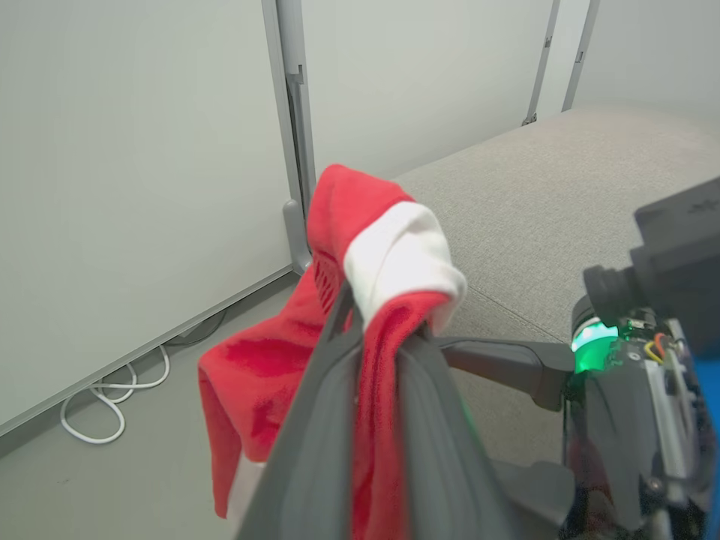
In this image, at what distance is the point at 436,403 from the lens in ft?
0.20

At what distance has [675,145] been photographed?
64.4cm

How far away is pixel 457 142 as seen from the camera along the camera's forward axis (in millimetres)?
1142

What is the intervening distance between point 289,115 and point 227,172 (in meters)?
0.17

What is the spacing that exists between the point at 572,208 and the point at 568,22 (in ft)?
3.75

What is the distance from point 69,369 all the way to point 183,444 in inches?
9.03

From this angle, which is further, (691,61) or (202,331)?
(691,61)

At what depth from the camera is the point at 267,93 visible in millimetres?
656

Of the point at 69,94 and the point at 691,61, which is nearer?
the point at 69,94

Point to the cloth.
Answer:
[251,375]

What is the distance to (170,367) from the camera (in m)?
0.76

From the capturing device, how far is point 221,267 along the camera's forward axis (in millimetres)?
751

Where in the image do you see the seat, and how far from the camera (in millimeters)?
(544,188), 517 millimeters

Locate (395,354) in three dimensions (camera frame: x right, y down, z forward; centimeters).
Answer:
(0.7, 1.7, 7.3)

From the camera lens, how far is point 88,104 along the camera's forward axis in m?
0.49

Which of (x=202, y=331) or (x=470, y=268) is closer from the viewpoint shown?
(x=470, y=268)

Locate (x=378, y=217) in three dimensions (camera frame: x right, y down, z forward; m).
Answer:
(0.005, -0.013, 0.090)

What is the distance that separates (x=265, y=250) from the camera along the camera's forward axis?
81.0 cm

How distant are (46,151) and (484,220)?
584 mm
